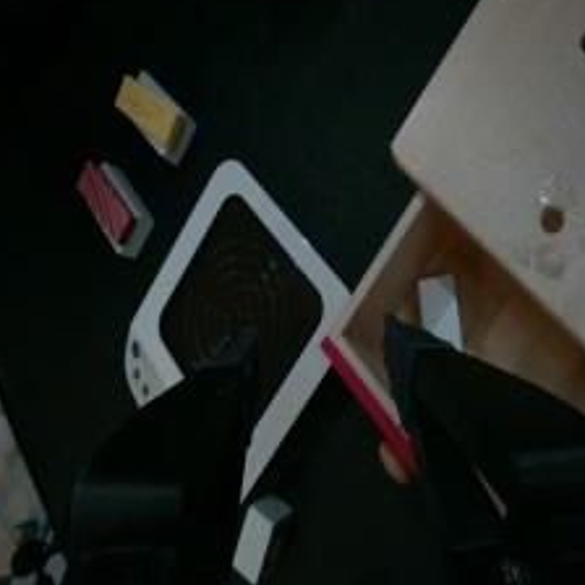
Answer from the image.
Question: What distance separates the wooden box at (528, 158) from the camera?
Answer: 16.9 centimetres

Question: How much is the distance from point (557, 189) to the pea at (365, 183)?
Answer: not in frame

